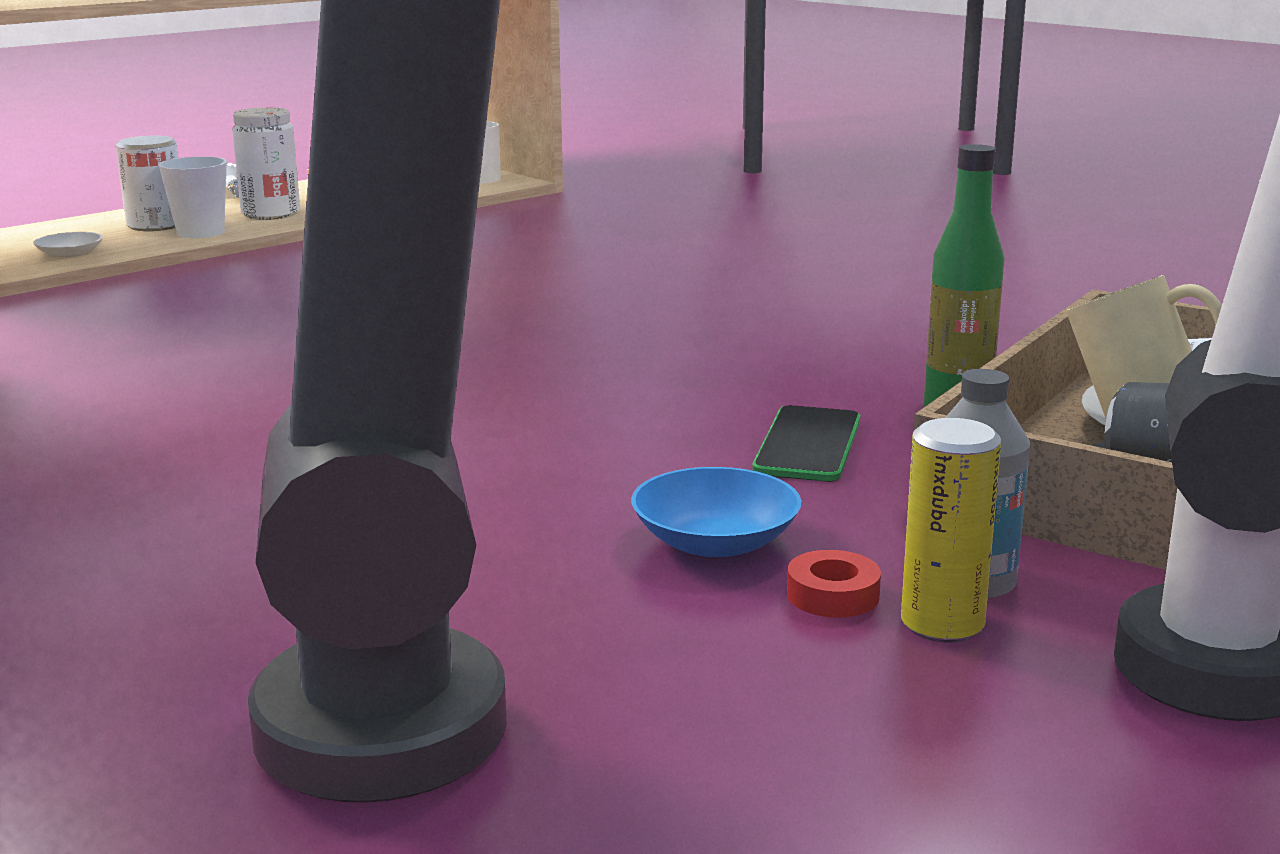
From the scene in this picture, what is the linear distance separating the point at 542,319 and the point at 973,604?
0.76m

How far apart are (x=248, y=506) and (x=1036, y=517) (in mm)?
588

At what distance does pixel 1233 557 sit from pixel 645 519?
0.39 m

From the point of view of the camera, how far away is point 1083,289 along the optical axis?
66.28 inches

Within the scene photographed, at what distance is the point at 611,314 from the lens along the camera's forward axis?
1.60 meters

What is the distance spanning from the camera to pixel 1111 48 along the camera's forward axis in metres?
3.68

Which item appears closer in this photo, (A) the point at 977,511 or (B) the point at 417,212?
(B) the point at 417,212

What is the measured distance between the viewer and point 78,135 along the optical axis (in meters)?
2.63

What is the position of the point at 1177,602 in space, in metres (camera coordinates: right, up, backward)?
(0.314, -0.103, -0.873)

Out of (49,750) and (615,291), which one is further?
(615,291)

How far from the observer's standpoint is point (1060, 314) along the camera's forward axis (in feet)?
4.39

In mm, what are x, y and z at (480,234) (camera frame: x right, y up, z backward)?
(-207, 250, -1939)

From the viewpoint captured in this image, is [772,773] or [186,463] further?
[186,463]

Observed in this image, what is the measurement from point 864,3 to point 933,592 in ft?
13.28

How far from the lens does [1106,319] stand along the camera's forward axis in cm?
118.4

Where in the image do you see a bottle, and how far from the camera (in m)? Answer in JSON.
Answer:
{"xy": [965, 279], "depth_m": 1.263}

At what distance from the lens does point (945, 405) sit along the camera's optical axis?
1.13 m

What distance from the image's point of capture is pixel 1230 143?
250.1 cm

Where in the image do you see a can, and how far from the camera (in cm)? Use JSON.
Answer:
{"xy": [950, 528], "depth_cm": 90.6}
